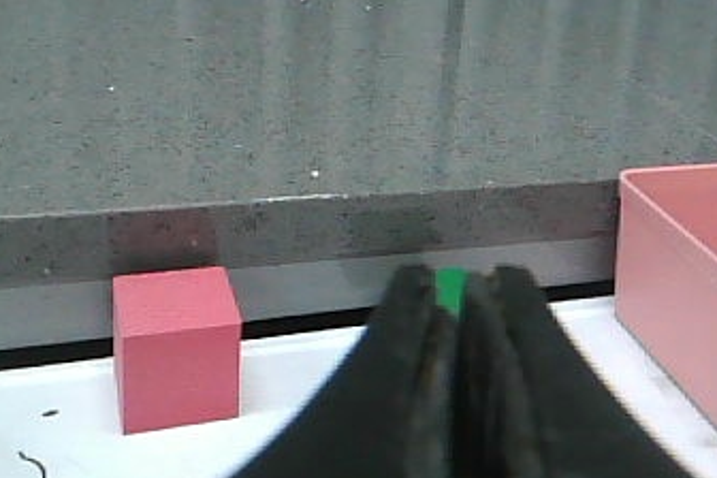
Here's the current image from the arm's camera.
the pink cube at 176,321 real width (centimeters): 6.1
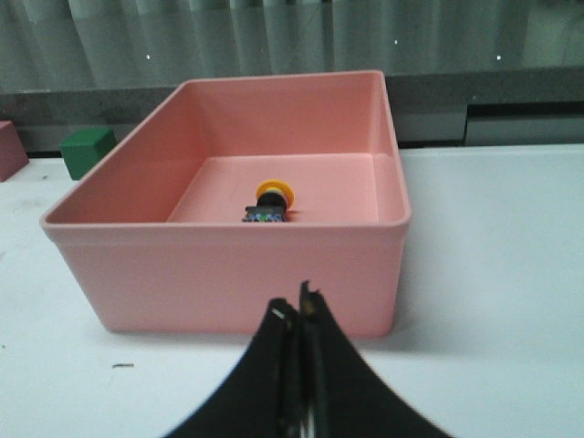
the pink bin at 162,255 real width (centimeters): 23.7
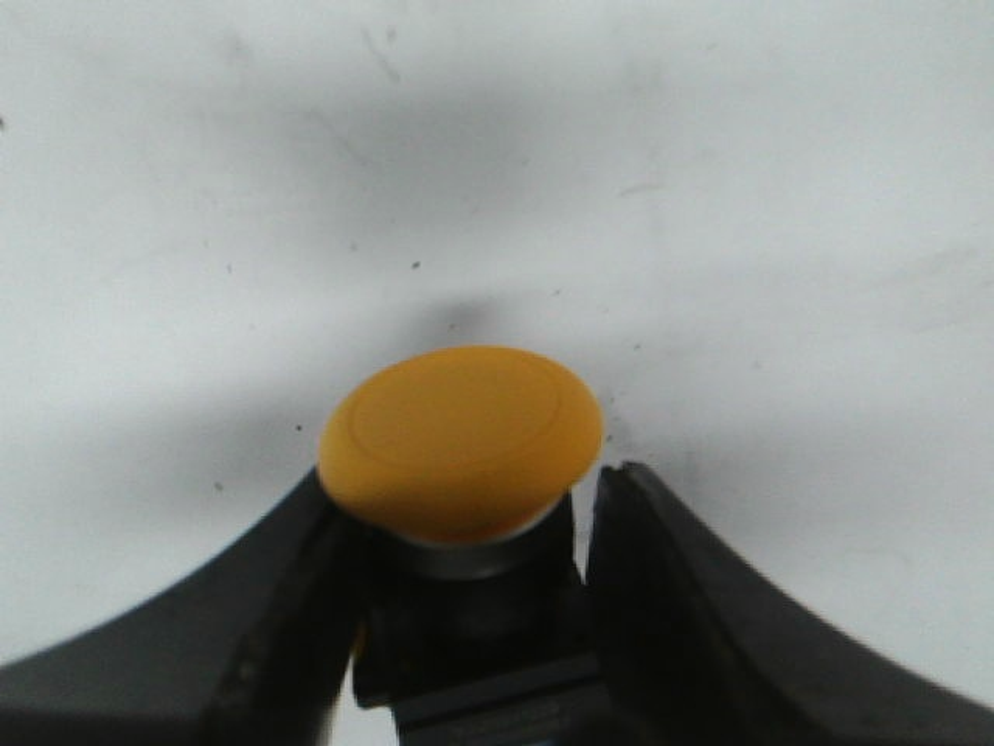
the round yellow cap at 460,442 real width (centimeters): 3.8
